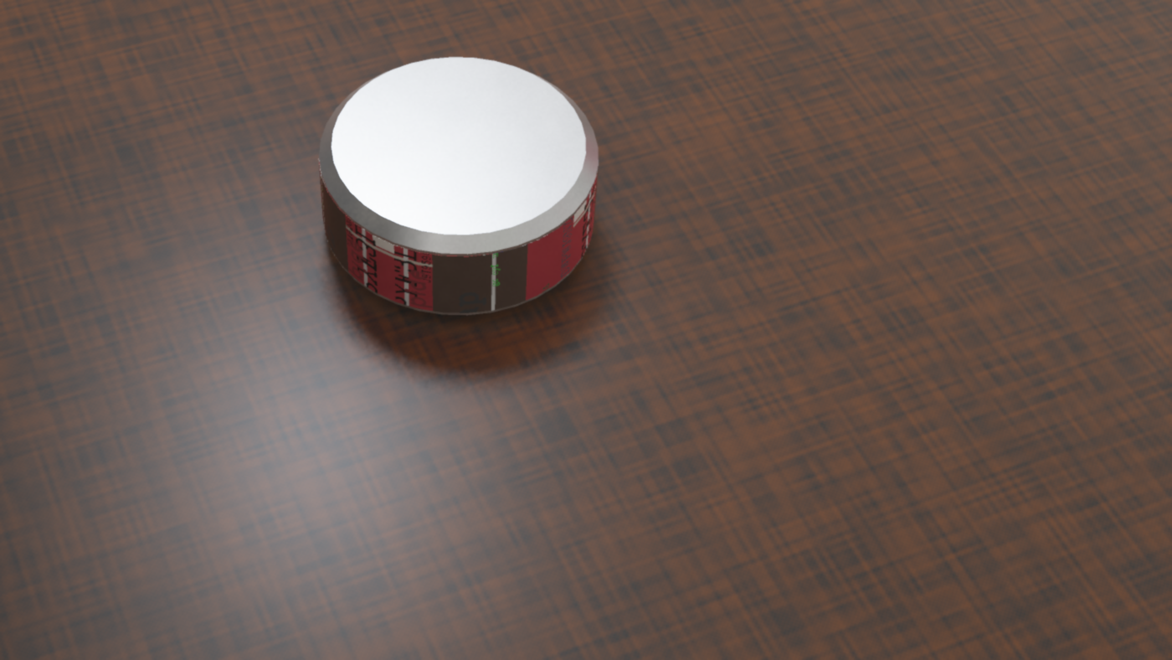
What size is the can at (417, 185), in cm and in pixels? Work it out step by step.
Actual span ≈ 8.2 cm
Endpoints: (321, 185), (596, 185)
Span in pixels = 596 − 321 = 275 px
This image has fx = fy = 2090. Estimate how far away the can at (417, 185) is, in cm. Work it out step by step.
Distance = focal length × actual span / span in pixels = 2090 × 8.2 / 275 = 62.3 cm
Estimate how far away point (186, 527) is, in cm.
57.8
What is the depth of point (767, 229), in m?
0.664
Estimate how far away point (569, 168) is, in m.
0.628
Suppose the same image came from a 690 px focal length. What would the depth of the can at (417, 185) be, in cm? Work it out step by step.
Distance = focal length × actual span / span in pixels = 690 × 8.2 / 275 = 20.6 cm
